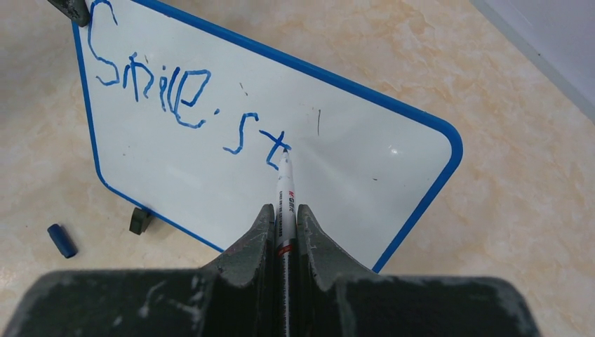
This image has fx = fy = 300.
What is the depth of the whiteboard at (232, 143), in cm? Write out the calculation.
Real size ~ 30.5 cm
Edges: (81, 81), (417, 220)
Size in pixels = sqrt((417 - 81)**2 + (220 - 81)**2) = 364 px
Depth = focal length * real size / size in pixels = 300 * 30.5 / 364 = 25.1 cm
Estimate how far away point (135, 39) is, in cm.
22.7
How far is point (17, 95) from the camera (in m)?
0.393
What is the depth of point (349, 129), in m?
0.202
